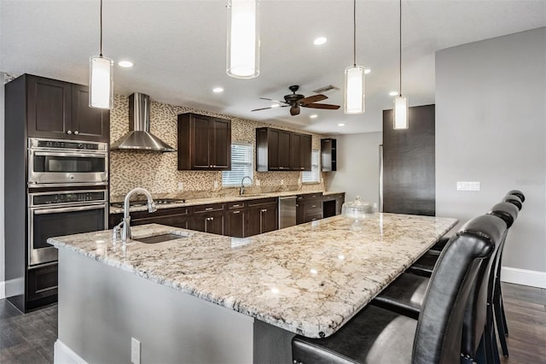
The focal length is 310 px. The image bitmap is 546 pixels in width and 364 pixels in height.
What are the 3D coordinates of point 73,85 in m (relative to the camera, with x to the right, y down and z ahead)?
(-2.22, -1.07, 3.51)

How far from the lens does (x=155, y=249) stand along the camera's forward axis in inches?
65.4

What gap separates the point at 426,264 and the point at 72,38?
3.38 m

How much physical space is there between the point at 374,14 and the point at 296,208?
16.2 ft

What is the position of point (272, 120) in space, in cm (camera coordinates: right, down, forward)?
(-1, -138, 710)

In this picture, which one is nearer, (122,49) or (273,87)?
(122,49)

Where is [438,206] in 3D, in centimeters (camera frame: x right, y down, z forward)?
(192, 28, 363)

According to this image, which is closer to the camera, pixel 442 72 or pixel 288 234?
pixel 288 234

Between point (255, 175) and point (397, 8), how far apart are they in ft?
16.2

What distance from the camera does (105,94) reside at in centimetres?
176

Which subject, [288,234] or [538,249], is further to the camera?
[538,249]

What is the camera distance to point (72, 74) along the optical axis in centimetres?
365

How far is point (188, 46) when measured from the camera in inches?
119

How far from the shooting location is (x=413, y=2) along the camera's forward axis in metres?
2.36

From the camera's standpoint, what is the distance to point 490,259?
4.41ft

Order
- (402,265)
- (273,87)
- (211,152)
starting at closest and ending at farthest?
(402,265), (273,87), (211,152)

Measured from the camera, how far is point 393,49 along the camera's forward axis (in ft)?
10.5

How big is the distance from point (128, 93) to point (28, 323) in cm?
308

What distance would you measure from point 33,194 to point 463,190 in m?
4.54

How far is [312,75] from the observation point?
3.94 m

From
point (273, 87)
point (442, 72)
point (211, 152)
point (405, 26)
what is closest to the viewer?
point (405, 26)

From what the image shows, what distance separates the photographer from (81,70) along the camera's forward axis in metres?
3.52

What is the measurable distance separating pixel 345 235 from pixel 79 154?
10.1ft
